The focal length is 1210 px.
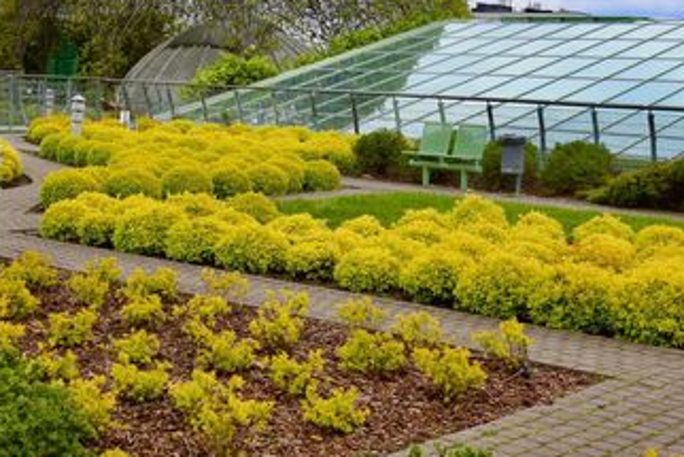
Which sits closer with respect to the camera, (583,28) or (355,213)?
(355,213)

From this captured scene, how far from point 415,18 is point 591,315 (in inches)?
1115

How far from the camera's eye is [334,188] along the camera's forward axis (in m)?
18.1

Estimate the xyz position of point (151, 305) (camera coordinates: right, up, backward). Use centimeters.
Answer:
(-130, -52, -825)

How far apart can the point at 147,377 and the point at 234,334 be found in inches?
62.2

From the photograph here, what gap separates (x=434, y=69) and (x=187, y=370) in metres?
21.7

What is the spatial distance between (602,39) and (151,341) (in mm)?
22545

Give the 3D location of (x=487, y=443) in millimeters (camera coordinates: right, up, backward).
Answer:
(732, -1085, -6238)

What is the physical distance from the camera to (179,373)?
7216 mm

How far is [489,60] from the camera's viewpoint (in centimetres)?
2812

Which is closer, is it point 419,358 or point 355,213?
point 419,358

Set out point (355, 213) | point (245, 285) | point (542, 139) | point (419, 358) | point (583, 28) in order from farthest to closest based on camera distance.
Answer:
point (583, 28) > point (542, 139) > point (355, 213) > point (245, 285) > point (419, 358)

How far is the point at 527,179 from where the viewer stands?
63.1 ft

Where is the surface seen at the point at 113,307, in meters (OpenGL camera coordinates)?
(-1.68, -0.58, -8.84)

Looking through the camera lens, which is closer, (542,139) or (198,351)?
(198,351)

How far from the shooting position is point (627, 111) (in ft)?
70.9

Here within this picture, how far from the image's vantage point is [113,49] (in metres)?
41.8

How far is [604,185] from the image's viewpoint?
17.6 metres

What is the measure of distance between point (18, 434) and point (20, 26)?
136 ft

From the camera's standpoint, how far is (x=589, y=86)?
2405 centimetres

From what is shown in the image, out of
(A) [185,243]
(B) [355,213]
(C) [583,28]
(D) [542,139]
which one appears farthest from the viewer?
(C) [583,28]

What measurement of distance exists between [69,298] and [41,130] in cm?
1603

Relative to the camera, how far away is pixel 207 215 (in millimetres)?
12044
